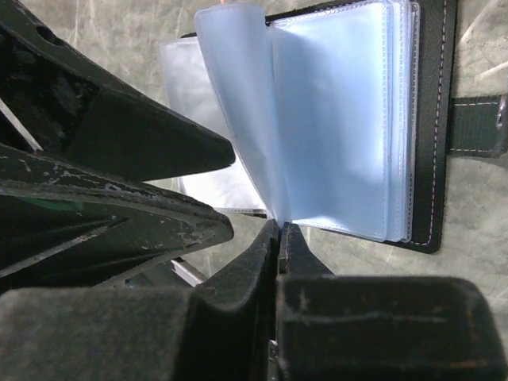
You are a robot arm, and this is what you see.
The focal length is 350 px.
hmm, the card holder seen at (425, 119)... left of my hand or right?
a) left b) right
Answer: b
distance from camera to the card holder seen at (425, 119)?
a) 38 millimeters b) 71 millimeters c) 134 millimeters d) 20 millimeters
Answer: c
